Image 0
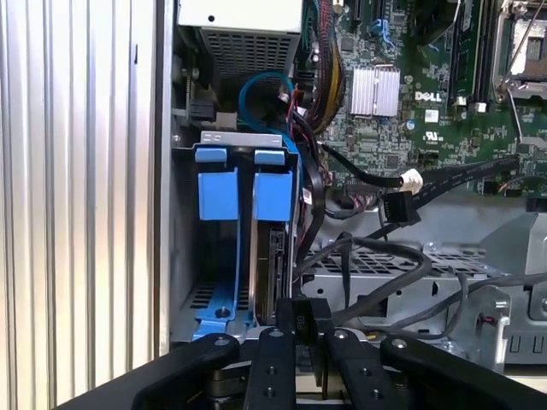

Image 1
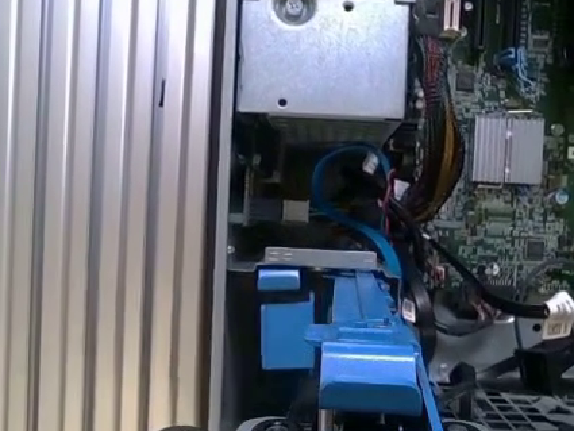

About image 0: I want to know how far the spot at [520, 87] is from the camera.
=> 12.5 inches
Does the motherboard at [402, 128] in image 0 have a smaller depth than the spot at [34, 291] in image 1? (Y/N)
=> Y
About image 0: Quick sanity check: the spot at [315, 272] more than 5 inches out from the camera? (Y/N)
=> Y
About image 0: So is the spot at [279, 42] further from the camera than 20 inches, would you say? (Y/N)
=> N
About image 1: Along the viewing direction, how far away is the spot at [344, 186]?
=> 11.2 inches
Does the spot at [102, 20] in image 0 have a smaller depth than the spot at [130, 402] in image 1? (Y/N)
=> Y
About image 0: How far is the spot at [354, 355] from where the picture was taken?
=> 3.9 inches
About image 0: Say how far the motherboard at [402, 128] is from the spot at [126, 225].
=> 11.3 inches
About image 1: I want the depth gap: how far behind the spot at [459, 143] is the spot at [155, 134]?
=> 4.2 inches
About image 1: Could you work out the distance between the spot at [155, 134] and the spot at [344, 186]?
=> 6.1 inches
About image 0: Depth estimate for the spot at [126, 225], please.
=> 13.3 inches
